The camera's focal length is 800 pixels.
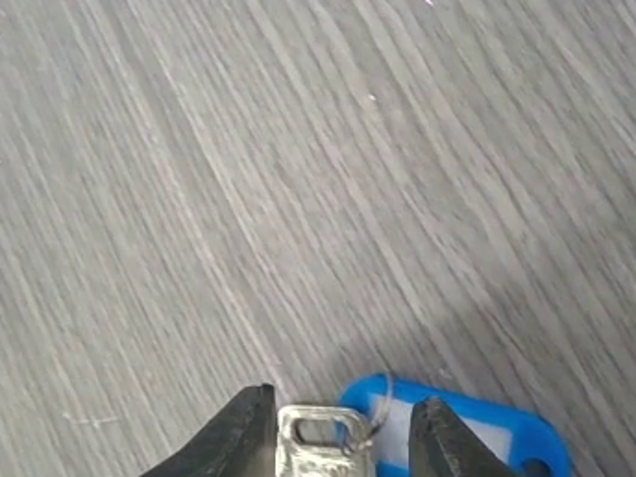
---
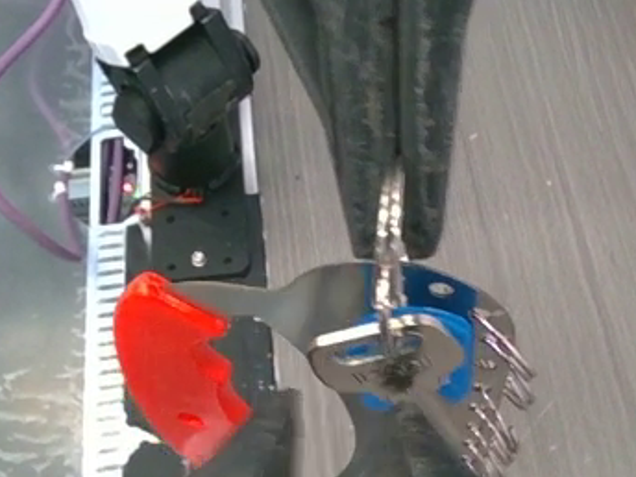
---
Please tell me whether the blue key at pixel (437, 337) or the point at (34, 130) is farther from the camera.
That's the point at (34, 130).

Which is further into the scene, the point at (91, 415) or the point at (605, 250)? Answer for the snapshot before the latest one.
The point at (91, 415) is further.

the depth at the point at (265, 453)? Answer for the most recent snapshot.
About 11.3 cm from the camera.

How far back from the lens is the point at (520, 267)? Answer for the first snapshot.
15.2 cm, roughly.

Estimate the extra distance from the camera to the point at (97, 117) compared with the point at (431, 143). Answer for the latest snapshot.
53.3 cm, approximately.

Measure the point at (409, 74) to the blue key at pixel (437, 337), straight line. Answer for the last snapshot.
Looks like 4.4 cm.

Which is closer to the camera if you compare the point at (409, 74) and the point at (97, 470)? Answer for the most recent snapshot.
the point at (409, 74)

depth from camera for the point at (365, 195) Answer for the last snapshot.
Roughly 12.8 cm from the viewpoint.

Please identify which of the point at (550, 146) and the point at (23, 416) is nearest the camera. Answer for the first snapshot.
The point at (550, 146) is closer to the camera.

